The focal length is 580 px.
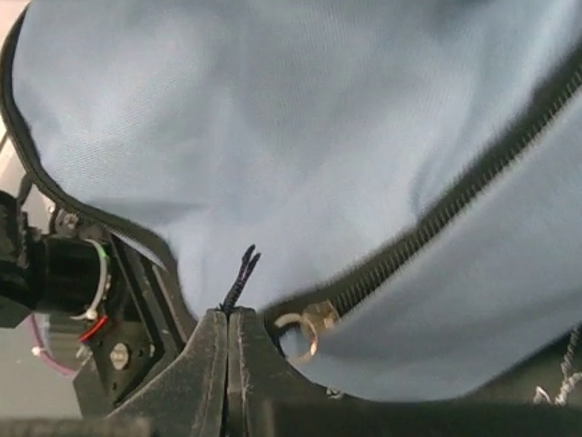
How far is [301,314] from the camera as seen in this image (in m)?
0.17

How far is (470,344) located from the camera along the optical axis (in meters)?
0.21

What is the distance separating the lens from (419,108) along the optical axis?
0.17 meters

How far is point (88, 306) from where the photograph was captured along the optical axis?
1.420ft

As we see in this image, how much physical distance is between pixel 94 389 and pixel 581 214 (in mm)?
387

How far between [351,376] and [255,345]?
101 mm

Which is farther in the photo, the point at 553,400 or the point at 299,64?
the point at 553,400

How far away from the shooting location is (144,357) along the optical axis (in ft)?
1.32

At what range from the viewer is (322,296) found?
0.17m

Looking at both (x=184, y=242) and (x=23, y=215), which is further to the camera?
(x=23, y=215)

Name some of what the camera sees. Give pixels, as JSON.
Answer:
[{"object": "brass slider ring", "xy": [302, 322]}, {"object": "black zipper pull cord", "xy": [244, 273]}]

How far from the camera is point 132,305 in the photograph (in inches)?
16.72

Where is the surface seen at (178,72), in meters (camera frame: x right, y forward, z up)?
(-0.045, 0.228, 0.057)

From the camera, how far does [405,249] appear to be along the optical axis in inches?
6.39

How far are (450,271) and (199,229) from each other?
0.350ft

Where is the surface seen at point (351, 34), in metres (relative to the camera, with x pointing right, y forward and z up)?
(0.018, 0.181, 0.056)

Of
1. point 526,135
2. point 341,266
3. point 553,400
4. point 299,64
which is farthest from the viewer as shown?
point 553,400

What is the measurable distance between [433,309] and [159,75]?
0.455 ft
